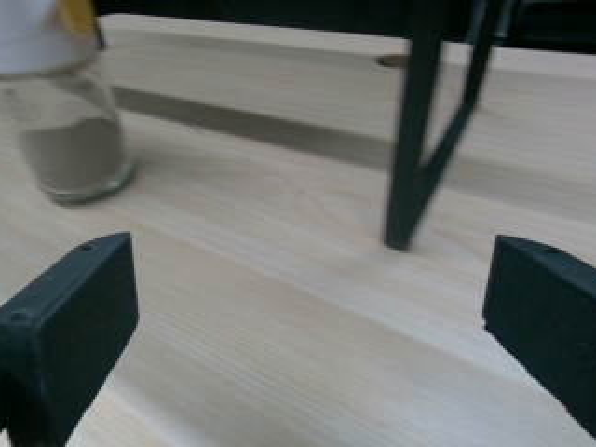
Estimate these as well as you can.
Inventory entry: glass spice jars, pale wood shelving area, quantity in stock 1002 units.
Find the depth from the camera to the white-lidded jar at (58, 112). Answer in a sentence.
Measured from the camera, the white-lidded jar at (58, 112) is 0.154 meters away.
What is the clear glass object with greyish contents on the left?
A jar
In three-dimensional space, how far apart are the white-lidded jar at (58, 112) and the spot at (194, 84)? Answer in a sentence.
Taking depth into account, the white-lidded jar at (58, 112) and the spot at (194, 84) are 0.161 meters apart.
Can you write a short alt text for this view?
A glass jar and part of a black metal frame on a pale wood-grain surface, seen between two dark gripper fingers.
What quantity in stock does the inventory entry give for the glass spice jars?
The entry gives 1002 units in stock.
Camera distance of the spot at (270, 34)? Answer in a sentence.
The camera's distance to the spot at (270, 34) comes out to 0.415 meters.
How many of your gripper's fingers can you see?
I can see two gripper fingers.
